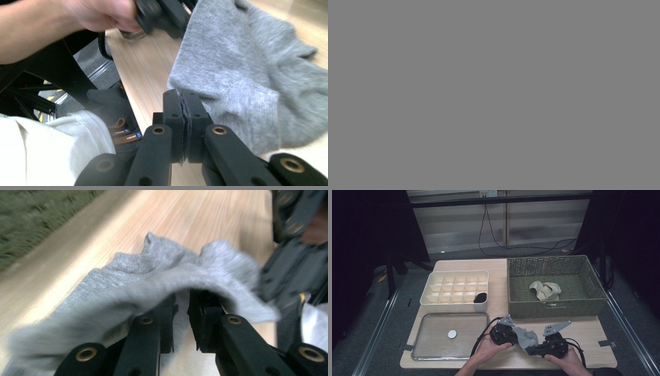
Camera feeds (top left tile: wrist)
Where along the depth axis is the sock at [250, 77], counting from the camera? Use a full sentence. From where the picture was taken, the sock at [250, 77] is about 11.3 cm away.
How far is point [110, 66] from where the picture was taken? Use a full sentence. In this image, the depth of point [110, 66] is roughly 130.3 cm.
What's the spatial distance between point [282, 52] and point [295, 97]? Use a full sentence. The Euclidean distance from point [282, 52] to point [295, 97] measures 3.8 cm.
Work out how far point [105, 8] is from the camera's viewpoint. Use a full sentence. Relative to the camera, point [105, 8] sits at a depth of 12.5 cm.
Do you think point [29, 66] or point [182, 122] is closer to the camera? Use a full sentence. For point [29, 66] versus point [182, 122], closer to the camera is point [182, 122].
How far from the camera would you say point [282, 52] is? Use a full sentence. The picture puts point [282, 52] at a depth of 12.7 cm.
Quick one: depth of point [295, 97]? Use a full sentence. Looking through the camera, point [295, 97] is about 10.9 cm away.
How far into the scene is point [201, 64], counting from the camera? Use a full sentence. Seen from the camera, point [201, 64] lies at a depth of 9.5 cm.
